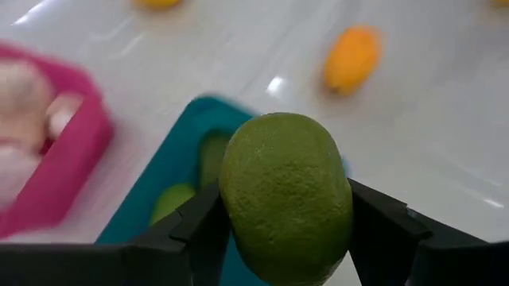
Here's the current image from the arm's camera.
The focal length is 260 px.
| the yellow lemon-like fruit at pixel (x=352, y=60) from gripper fingertips | 7.4 inches |
| Euclidean distance to the green fruit at pixel (x=287, y=191) from fingertips | 1.5 inches |
